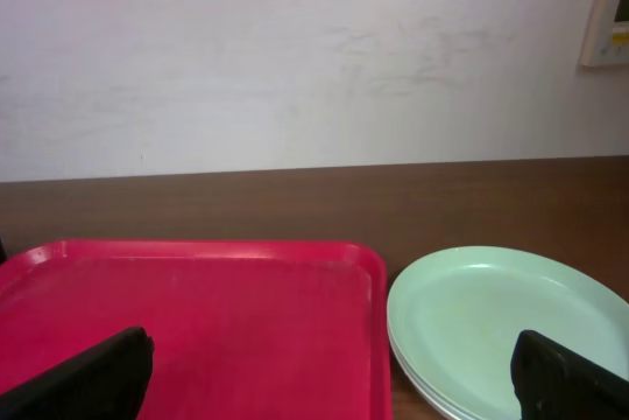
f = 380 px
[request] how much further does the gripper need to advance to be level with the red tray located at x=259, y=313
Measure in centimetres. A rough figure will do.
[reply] 20 cm
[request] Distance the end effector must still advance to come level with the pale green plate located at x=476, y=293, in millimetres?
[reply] 208 mm
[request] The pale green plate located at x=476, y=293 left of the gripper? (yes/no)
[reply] No
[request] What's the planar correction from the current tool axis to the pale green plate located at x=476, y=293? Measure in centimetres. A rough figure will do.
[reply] Right by 13 cm, down by 14 cm
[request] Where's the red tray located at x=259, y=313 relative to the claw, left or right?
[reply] Left
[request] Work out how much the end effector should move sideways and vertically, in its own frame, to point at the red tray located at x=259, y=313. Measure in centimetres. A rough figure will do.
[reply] Left by 7 cm, down by 16 cm
